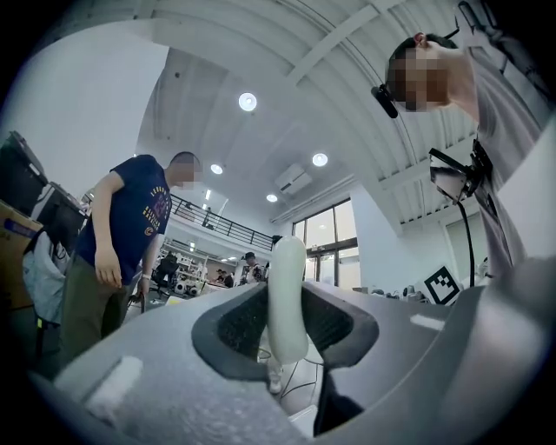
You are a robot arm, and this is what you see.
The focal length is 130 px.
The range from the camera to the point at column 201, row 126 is 413 cm.
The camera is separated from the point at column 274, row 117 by 379 cm.
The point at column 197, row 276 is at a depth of 440 cm.
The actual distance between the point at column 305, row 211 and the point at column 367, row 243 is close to 334 cm.
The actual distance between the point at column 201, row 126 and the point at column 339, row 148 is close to 561 cm.
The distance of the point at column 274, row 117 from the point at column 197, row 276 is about 651 cm.
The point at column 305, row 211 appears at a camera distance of 619 cm.
